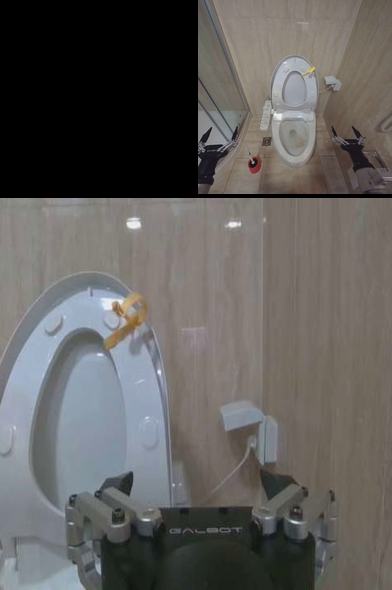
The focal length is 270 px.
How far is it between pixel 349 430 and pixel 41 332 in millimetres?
639

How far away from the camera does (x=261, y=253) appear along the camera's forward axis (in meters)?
0.882

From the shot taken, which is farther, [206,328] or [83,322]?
[206,328]

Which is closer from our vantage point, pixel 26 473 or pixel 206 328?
pixel 26 473

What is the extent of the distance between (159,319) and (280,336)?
1.274ft

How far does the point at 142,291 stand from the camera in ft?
2.835

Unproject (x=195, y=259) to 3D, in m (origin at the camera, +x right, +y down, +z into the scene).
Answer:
(-0.004, -0.330, 0.869)

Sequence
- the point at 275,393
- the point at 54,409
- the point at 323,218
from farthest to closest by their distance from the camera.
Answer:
the point at 275,393, the point at 54,409, the point at 323,218

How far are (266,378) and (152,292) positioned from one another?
43.2 centimetres

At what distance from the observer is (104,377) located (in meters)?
0.604

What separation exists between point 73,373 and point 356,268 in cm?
58.2

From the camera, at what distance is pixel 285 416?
71.4 centimetres

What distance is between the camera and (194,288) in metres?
0.880

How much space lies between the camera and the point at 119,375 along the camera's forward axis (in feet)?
1.846

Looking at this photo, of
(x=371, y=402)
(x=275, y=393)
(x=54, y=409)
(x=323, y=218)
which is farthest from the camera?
(x=275, y=393)

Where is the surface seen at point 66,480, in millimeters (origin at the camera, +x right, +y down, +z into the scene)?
(-299, 149, 592)

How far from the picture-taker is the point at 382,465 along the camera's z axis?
1.227 ft

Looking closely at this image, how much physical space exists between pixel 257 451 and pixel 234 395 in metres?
0.182

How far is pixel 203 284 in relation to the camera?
88.0 cm

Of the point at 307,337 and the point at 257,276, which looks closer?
the point at 307,337

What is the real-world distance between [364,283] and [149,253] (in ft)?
2.101

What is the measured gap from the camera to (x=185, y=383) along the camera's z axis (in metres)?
0.911

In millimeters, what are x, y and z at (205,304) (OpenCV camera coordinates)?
(29, -226, 887)
